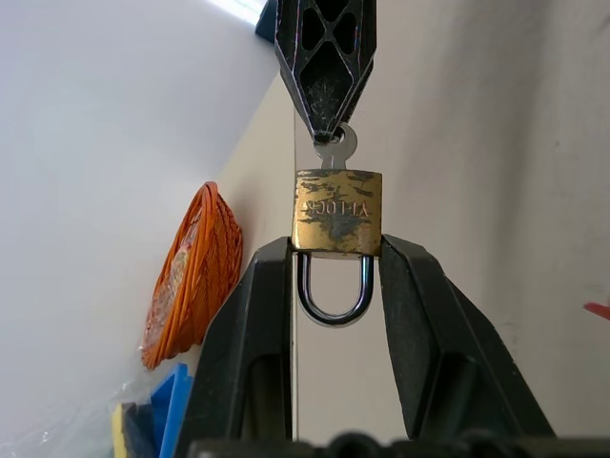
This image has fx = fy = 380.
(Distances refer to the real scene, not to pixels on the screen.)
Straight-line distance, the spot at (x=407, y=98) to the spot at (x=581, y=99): 13.4 cm.
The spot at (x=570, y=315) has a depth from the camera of 13.8 cm.
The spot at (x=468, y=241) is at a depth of 18.9 cm.
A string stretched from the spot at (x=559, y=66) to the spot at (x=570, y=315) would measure 11.8 cm.
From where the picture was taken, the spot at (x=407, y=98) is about 28.1 cm away.
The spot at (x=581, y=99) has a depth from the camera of 16.1 cm.
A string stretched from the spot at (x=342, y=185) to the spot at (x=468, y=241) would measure 12.0 cm.
